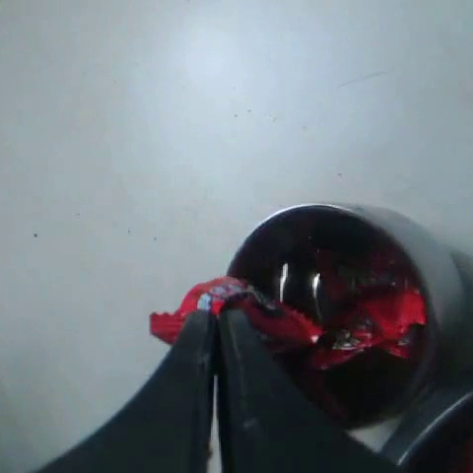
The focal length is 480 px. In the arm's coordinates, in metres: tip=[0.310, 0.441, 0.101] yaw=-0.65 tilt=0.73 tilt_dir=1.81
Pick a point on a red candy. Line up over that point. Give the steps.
Red candy: pixel (203, 304)
Going straight down, the gripper lands at: (335, 313)
Error right in the picture ≈ -0.002 m
Error up in the picture ≈ 0.010 m
Picture right, in the arm's axes = (cos(yaw), sin(yaw)) = (cos(-0.65), sin(-0.65)) = (0.796, -0.605)
Picture up, in the arm's axes = (-sin(yaw), cos(yaw)) = (0.605, 0.796)
Move = error right × picture right + error up × picture up = -0.002 × (0.796, -0.605) + 0.010 × (0.605, 0.796) = (0.004, 0.009) m
New position = tip + move = (0.310, 0.441) + (0.004, 0.009) = (0.314, 0.450) m
Distance to move = √(0.004² + 0.009²) = 0.010 m
Lined up before moving (within 0.02 m)? 0.010 < 0.02, so yes
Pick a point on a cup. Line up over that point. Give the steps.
Cup: pixel (434, 258)
Going straight down, the gripper lands at: (335, 313)
Error right in the picture ≈ 0.039 m
Error up in the picture ≈ 0.022 m
Picture right, in the arm's axes = (cos(yaw), sin(yaw)) = (cos(-0.65), sin(-0.65)) = (0.796, -0.605)
Picture up, in the arm's axes = (-sin(yaw), cos(yaw)) = (0.605, 0.796)
Move = error right × picture right + error up × picture up = 0.039 × (0.796, -0.605) + 0.022 × (0.605, 0.796) = (0.044, -0.006) m
New position = tip + move = (0.310, 0.441) + (0.044, -0.006) = (0.354, 0.435) m
Distance to move = √(0.044² + (-0.006)²) = 0.044 m
Lined up before moving (within 0.02 m)? 0.044 ≥ 0.02, so no
